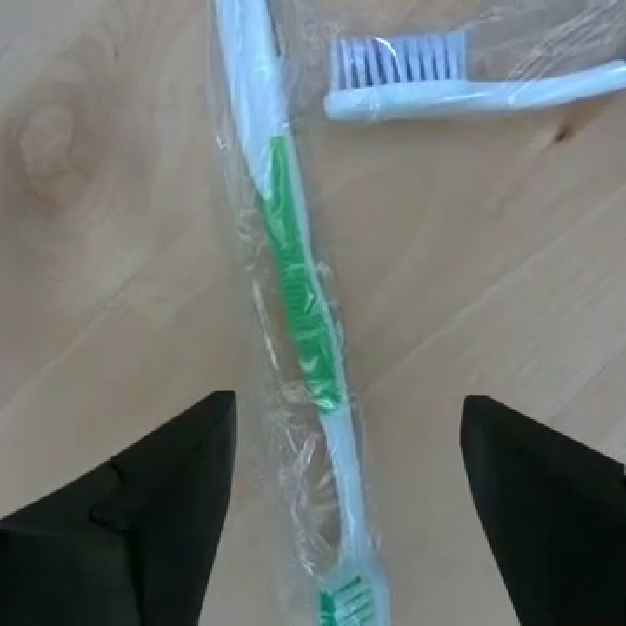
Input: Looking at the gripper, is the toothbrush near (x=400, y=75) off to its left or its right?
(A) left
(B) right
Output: (B) right
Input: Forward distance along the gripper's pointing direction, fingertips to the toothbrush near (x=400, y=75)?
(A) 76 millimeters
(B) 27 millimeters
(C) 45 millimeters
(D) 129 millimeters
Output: (C) 45 millimeters
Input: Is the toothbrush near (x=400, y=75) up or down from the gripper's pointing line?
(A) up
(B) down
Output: (A) up
